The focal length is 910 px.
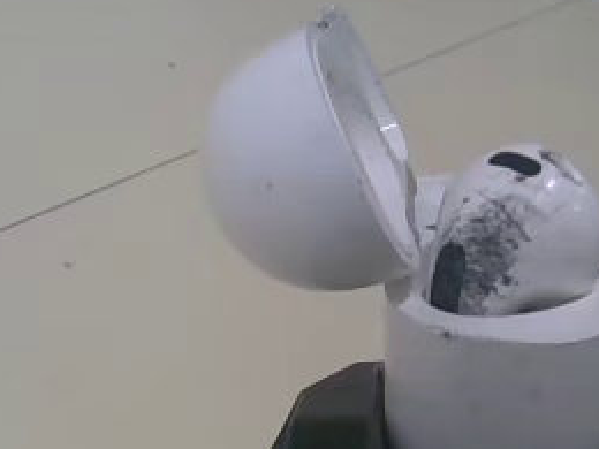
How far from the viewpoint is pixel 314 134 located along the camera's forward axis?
0.227ft

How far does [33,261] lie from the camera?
28.1 centimetres

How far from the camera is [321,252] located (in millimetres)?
72

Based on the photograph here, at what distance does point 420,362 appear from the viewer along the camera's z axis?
2.79 inches

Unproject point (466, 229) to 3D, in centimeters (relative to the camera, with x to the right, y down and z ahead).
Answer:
(1.3, 0.0, 6.9)

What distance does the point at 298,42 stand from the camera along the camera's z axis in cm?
7.5

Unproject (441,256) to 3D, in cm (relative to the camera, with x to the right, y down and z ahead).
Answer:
(1.1, 0.3, 7.0)

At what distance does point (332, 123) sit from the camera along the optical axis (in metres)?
0.069

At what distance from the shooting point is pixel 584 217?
69 millimetres

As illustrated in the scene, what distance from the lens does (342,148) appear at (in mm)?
69

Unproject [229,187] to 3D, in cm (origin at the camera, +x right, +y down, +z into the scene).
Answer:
(-0.5, -0.3, 7.3)

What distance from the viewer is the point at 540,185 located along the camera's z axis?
69mm
